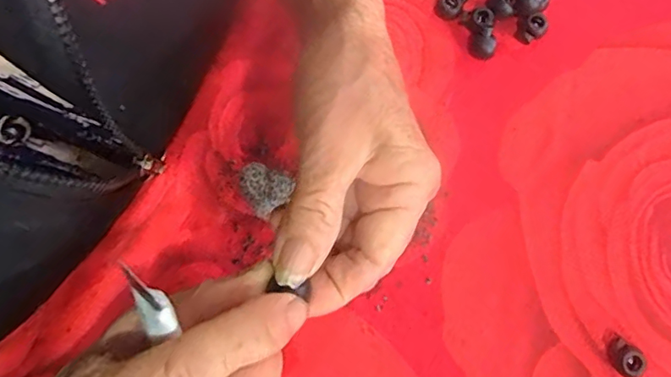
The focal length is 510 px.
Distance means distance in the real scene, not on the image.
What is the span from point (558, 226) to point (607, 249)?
2.9cm

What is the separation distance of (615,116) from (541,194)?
0.07m

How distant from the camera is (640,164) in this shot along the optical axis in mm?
260

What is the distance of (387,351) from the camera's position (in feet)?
0.85

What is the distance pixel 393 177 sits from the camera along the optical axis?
20.6 centimetres

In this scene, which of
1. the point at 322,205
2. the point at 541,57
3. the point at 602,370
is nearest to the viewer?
the point at 322,205

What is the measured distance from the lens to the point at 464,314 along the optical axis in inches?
10.38

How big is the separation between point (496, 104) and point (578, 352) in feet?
0.46

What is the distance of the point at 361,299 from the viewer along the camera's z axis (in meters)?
0.27

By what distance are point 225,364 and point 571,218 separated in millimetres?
190

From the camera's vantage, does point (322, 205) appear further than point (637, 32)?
No

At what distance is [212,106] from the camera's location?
289mm

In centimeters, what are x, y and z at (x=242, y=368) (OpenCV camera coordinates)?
(-2.7, 5.5, 17.0)

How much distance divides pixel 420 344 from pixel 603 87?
177 millimetres

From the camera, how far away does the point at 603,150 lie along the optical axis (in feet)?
0.87

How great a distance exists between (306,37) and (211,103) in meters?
0.08

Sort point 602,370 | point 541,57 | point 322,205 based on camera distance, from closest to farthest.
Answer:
1. point 322,205
2. point 602,370
3. point 541,57

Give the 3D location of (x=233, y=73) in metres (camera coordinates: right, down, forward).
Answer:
(-0.056, -0.065, 0.292)

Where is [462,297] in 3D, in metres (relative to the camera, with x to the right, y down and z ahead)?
(0.068, 0.057, 0.265)

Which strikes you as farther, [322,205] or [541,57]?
[541,57]

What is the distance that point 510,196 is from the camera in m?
0.27

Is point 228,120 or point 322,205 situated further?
point 228,120

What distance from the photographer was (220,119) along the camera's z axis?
29.0 cm
